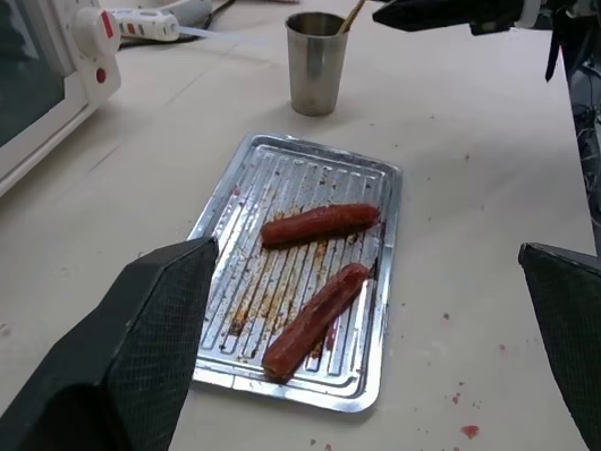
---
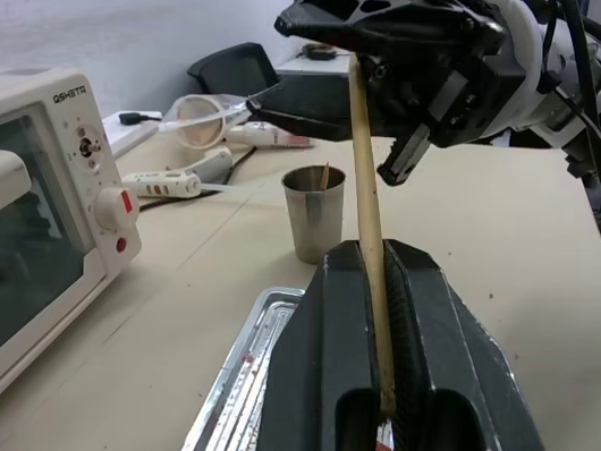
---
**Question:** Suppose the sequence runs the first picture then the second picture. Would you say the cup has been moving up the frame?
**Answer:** No.

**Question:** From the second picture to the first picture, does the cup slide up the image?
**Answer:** Yes.

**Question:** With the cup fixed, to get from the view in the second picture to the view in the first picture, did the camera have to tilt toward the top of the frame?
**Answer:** No.

